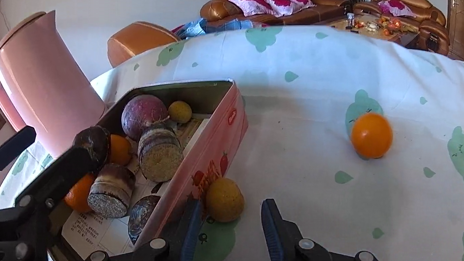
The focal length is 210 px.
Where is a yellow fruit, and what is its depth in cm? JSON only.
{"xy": [224, 199], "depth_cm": 12.6}
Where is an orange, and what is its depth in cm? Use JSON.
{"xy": [372, 135], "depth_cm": 12.6}
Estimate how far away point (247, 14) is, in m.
1.778
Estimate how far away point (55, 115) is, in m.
0.217
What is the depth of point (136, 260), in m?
0.063
